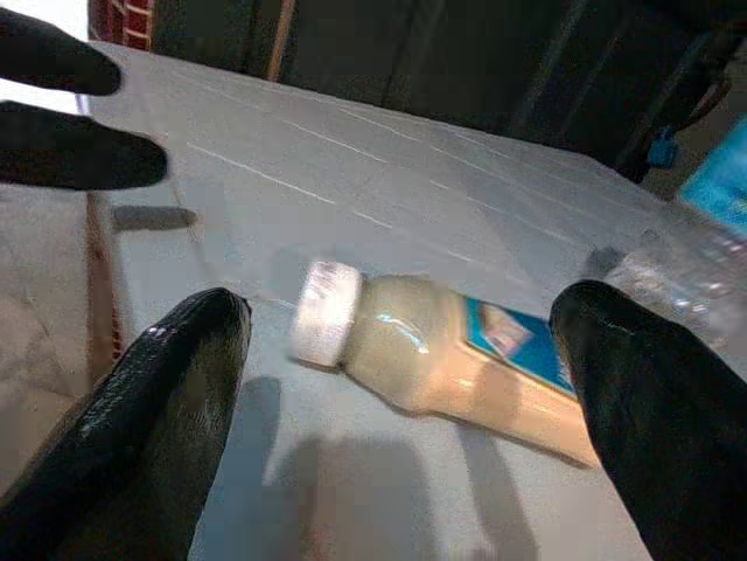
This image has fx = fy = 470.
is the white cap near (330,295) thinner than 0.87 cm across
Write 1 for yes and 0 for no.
0
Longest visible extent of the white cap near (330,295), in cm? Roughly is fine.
4 cm
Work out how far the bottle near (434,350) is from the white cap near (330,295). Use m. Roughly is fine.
0.04 m
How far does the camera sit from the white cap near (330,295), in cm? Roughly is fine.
16 cm
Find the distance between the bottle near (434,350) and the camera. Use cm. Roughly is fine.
16 cm
